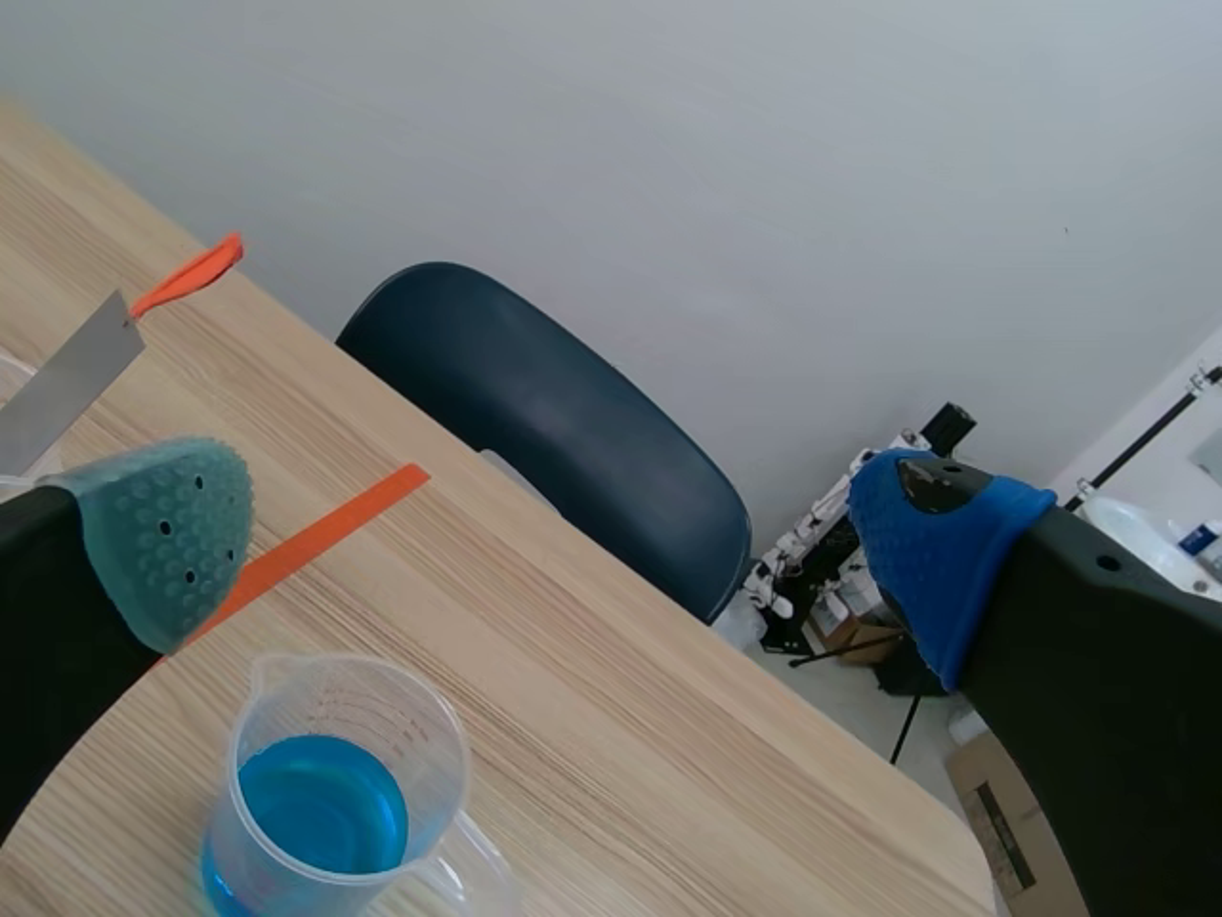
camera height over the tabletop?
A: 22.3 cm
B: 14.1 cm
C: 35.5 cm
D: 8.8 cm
C
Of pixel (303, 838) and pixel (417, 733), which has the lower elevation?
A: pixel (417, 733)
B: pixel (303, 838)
B
